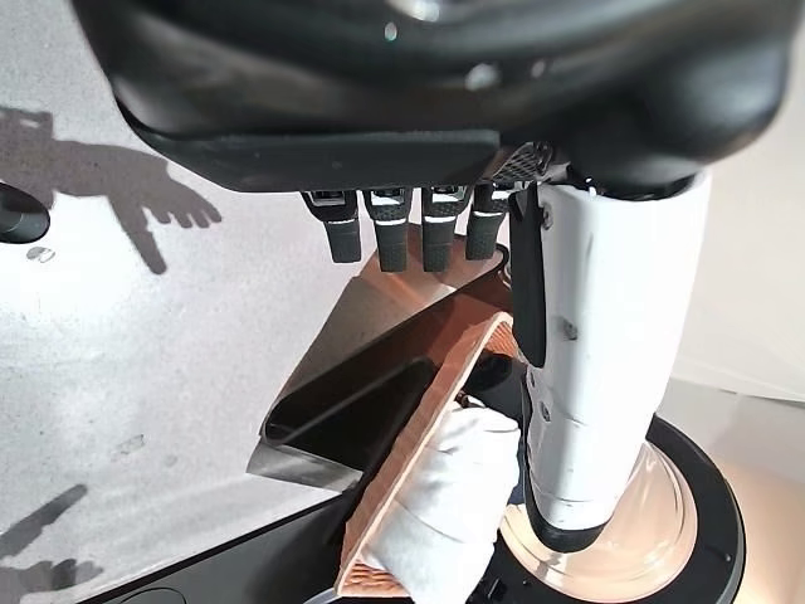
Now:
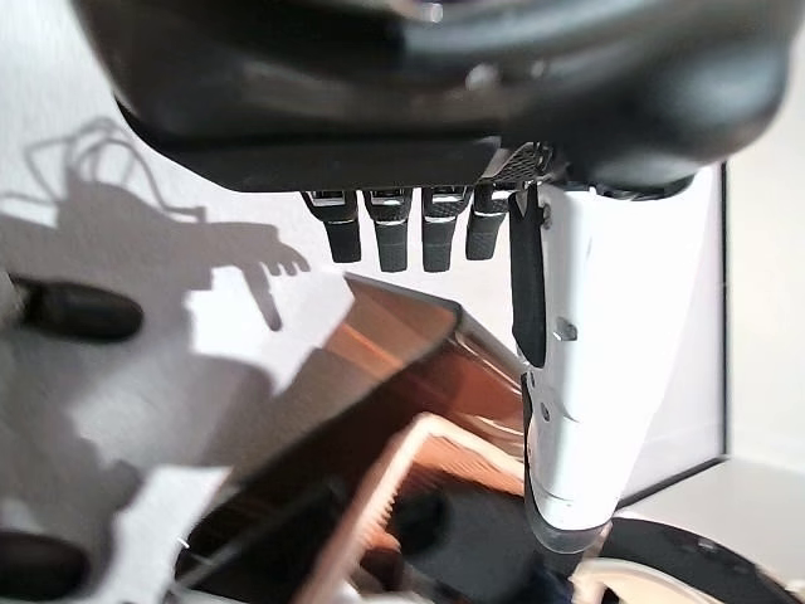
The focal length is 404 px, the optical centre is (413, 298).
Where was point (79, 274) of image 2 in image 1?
[207, 201]
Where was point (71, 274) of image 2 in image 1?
[200, 201]
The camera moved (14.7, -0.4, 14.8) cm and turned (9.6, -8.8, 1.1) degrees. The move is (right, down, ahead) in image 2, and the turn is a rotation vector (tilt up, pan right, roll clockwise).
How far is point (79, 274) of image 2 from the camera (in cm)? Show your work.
Match in image 1: (207, 201)
Lens distortion: small
With the camera's turn undone = (207, 201) rotated by (-9.6, 8.8, -1.1) degrees = (283, 277)
Parallax in x = 283 - 79 = 204 px
Pixels from centre = 283 - 413 = -130 px
Depth = (focal length * move right - pixels from centre * move ahead) / parallax = (404 * 14.7 - (-130) * 14.8) / 204 = (5938.8 - (-1924)) / 204 = 7862.8 / 204 = 38.5 cm
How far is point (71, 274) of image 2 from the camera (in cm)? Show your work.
Match in image 1: (200, 201)
Lens distortion: small
With the camera's turn undone = (200, 201) rotated by (-9.6, 8.8, -1.1) degrees = (277, 278)
Parallax in x = 277 - 71 = 206 px
Pixels from centre = 277 - 413 = -136 px
Depth = (focal length * move right - pixels from centre * move ahead) / parallax = (404 * 14.7 - (-136) * 14.8) / 206 = (5938.8 - (-2012.8)) / 206 = 7951.6 / 206 = 38.6 cm
